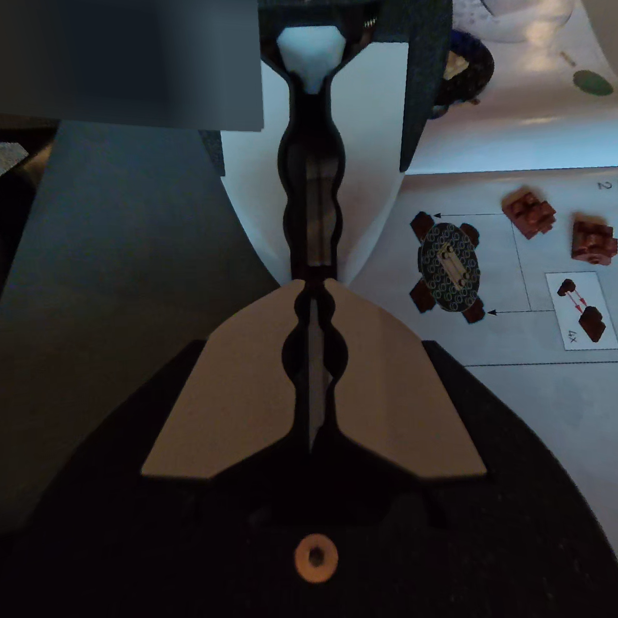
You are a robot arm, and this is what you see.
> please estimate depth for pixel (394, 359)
approx. 0.088 metres
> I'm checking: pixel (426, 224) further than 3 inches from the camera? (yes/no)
yes
